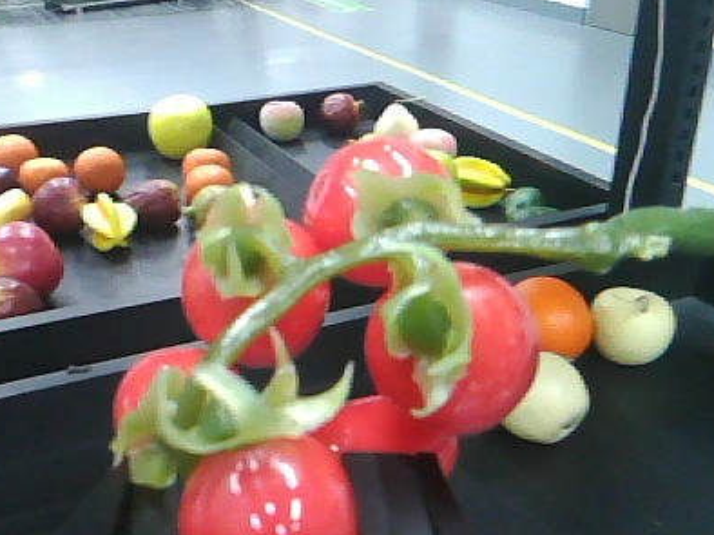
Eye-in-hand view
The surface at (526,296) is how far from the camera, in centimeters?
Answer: About 92.2 cm.
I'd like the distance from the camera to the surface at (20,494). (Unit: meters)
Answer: Around 0.758 m.
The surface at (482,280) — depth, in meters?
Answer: 0.123 m from the camera.
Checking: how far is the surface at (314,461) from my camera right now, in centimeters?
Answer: That's 9.6 cm.
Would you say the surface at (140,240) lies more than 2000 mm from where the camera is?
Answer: no
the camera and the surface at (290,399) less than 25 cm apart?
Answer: yes
